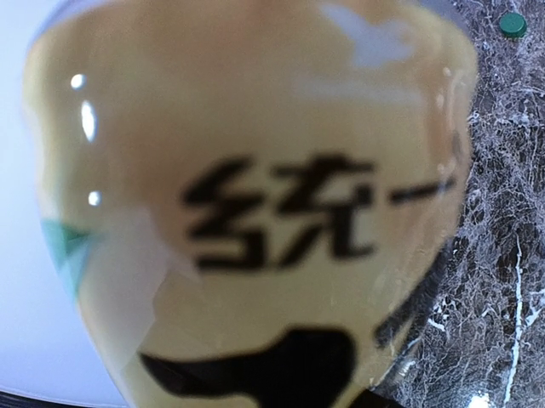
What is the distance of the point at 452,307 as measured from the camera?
0.882 feet

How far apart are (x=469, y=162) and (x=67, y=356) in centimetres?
76.0

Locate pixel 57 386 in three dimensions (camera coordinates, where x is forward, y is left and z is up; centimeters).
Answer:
(43.0, 44.6, -39.0)

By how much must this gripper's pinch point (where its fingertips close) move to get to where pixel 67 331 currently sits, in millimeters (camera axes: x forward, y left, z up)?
(354, 392, -196)

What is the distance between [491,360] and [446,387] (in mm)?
61

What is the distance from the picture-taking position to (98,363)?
18.86 inches

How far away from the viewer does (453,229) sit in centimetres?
29.4

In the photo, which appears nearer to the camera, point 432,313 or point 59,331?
point 432,313

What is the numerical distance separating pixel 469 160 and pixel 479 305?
0.171 meters

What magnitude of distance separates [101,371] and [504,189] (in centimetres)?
75.2

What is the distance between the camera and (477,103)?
0.956ft

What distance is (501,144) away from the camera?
0.259 m

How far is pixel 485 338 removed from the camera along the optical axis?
0.224 m

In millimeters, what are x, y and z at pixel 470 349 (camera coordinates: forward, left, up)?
(234, -221, -156)

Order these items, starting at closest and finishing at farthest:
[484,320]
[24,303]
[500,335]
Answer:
[500,335] < [484,320] < [24,303]

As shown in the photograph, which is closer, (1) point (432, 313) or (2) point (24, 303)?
(1) point (432, 313)

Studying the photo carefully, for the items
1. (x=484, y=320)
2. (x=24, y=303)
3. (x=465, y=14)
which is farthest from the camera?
(x=24, y=303)

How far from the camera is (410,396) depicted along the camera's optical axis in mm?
269

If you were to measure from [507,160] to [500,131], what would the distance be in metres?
0.039

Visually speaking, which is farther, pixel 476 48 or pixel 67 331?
pixel 67 331

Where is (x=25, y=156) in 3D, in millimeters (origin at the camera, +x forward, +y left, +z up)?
(389, 424, 85)

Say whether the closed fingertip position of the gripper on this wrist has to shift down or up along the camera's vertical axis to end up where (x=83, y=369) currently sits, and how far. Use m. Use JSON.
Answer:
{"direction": "down", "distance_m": 0.291}

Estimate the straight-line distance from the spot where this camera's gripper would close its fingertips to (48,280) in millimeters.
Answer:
534

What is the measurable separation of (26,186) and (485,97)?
28.41 inches

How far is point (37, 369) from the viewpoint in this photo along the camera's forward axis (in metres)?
0.408

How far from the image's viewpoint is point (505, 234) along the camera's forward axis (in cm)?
23.8

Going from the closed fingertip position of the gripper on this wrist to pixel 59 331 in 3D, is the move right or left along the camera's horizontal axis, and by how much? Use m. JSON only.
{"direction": "left", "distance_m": 0.408}
